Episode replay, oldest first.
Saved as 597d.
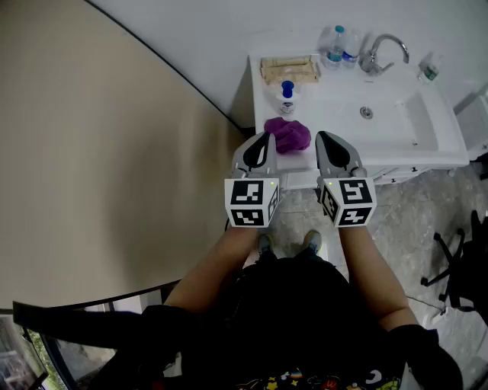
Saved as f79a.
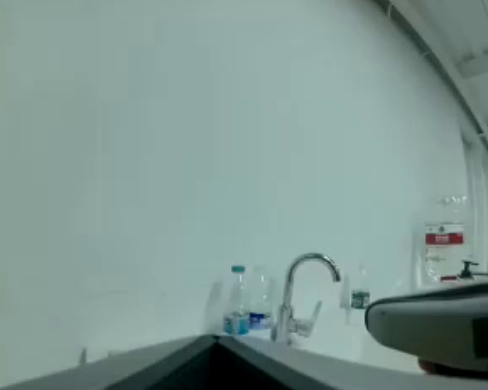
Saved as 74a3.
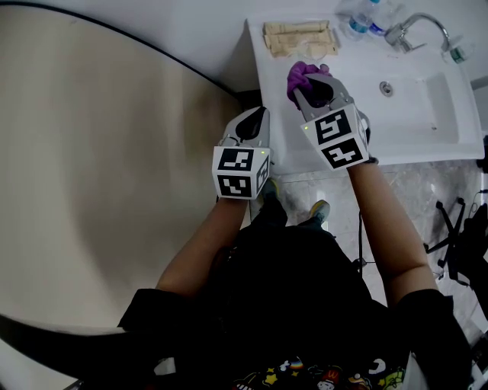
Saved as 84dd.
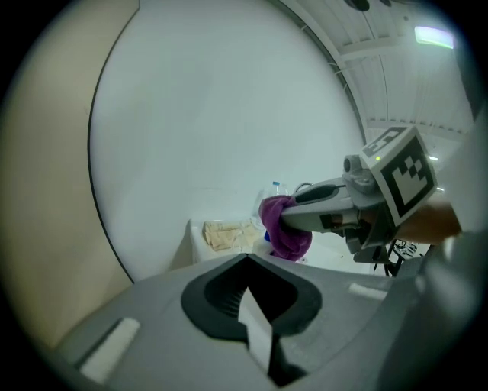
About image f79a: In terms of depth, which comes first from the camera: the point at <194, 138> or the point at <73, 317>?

The point at <73, 317>

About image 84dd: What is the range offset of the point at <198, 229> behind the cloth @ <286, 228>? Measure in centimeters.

24.4 cm

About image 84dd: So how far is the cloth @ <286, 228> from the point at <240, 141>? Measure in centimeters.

40.8 cm

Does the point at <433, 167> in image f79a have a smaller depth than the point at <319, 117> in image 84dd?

No

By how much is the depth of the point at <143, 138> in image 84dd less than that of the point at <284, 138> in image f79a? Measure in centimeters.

55.7 cm

